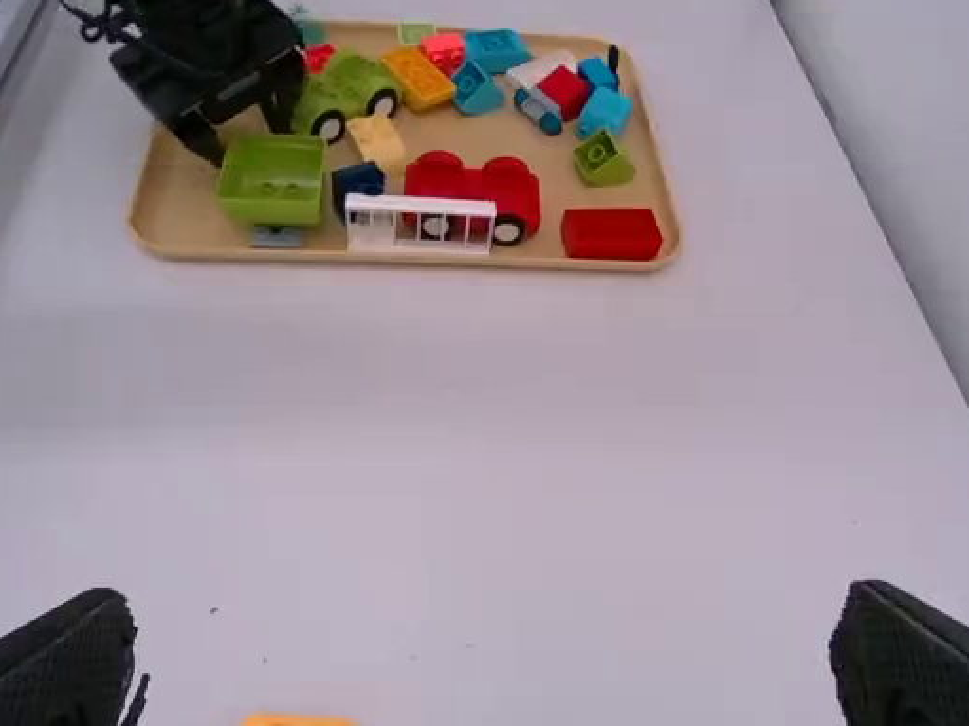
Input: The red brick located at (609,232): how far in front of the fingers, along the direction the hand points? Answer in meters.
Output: Roughly 0.427m.
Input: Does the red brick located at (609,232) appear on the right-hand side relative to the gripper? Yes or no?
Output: yes
